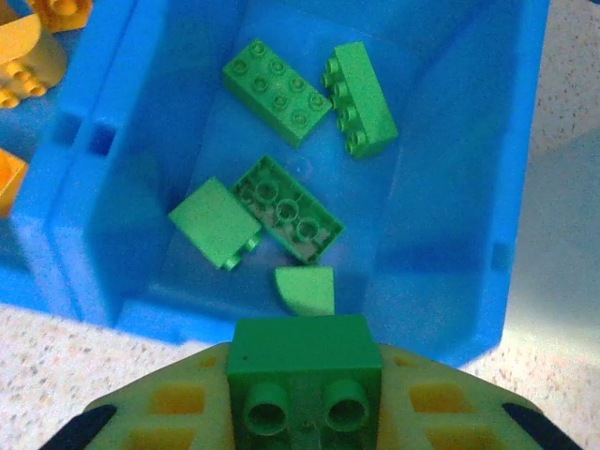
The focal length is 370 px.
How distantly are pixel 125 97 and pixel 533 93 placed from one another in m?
0.15

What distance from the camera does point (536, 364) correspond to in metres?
0.25

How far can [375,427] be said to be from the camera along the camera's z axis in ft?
0.20

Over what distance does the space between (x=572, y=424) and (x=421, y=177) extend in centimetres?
20.5

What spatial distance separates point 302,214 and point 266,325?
0.445ft

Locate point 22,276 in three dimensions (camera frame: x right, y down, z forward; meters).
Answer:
(-0.119, 0.020, 0.155)

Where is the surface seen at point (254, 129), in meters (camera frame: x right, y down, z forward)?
(-0.030, -0.063, 0.235)

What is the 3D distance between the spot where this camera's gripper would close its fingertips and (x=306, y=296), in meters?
0.10

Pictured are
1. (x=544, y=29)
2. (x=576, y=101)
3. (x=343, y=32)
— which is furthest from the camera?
(x=576, y=101)

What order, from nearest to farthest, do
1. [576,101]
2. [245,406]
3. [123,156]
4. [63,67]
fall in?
[245,406] → [123,156] → [63,67] → [576,101]

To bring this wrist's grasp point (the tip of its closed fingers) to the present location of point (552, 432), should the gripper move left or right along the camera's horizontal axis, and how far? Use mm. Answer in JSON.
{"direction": "right", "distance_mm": 36}

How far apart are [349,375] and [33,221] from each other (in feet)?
0.33

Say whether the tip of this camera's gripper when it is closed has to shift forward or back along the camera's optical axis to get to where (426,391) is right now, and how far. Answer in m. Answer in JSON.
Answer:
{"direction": "back", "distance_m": 0.023}

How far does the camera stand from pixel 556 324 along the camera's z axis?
17.2cm

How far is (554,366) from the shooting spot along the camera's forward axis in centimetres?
25.1

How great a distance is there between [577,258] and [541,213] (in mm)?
38

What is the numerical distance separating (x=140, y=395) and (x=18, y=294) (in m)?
0.13

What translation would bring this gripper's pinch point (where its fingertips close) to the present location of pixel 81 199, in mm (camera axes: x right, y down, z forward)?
(-69, -44, 18)

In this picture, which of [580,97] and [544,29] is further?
[580,97]

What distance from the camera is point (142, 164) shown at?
0.462 feet

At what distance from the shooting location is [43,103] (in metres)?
0.22

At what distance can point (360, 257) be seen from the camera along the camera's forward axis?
0.23 meters

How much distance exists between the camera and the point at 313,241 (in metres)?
0.21

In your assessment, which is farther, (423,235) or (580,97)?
(580,97)

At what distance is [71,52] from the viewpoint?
22.3 centimetres

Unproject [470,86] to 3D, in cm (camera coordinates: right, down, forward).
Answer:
(8.0, -6.7, 17.3)

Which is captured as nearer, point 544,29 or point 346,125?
point 544,29
